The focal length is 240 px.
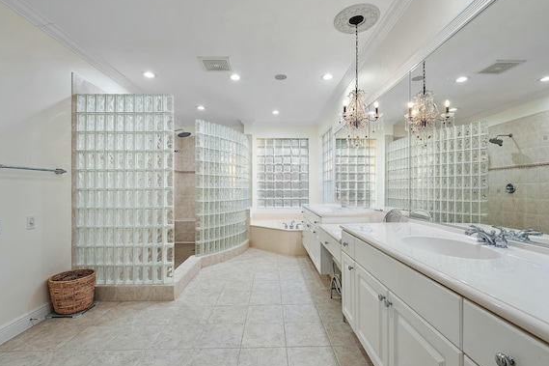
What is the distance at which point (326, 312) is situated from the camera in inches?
83.5

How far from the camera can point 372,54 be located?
7.94 feet

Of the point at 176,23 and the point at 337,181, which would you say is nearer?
the point at 176,23

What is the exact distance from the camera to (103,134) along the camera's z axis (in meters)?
2.49

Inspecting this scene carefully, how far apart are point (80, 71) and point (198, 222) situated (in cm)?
213

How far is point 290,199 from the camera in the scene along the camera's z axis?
16.6ft

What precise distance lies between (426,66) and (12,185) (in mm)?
3138

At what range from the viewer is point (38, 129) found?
81.7 inches

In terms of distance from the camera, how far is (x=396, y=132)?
2131 mm

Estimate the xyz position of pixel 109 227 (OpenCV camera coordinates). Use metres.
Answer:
(-1.69, 0.46, 2.44)

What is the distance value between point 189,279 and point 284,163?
299 centimetres

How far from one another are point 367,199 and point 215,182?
2.12m

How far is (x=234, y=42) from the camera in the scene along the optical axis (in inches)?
95.2

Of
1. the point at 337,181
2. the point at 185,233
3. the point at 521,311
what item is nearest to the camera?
the point at 521,311

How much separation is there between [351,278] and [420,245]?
49cm

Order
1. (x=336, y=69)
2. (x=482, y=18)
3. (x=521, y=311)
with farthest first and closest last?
(x=336, y=69) > (x=482, y=18) > (x=521, y=311)

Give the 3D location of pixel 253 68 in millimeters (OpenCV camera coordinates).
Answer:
(-251, -1339, 2887)

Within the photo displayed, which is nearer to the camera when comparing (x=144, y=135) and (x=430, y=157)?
(x=430, y=157)

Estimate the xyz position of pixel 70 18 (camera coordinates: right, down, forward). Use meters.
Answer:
(-1.73, -1.39, 2.09)

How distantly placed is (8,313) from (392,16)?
3.74 metres

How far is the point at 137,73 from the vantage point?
9.97 feet

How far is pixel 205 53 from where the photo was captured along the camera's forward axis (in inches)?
102
